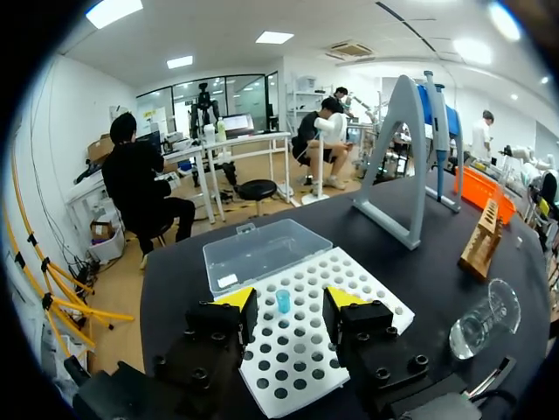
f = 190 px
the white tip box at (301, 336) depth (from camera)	10.9 centimetres
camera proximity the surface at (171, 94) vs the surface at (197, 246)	the surface at (197, 246)
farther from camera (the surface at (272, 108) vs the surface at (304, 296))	the surface at (272, 108)
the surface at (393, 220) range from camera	31.2 centimetres
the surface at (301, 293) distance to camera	13.8 centimetres
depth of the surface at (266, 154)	399.0 centimetres
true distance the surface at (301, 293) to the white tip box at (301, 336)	3.6 centimetres
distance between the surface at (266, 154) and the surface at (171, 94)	352.4 centimetres
